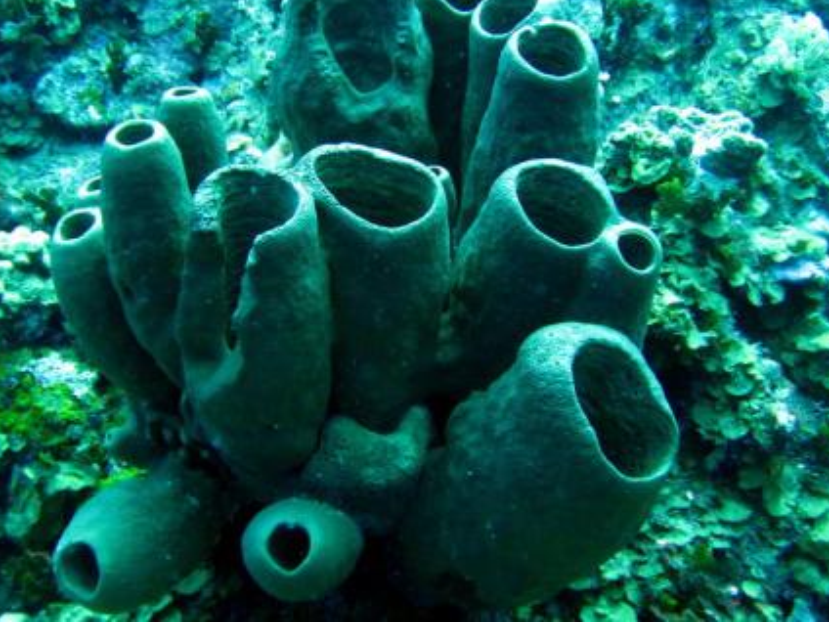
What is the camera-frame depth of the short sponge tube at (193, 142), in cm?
58.3
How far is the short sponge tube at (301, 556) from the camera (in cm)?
48.0
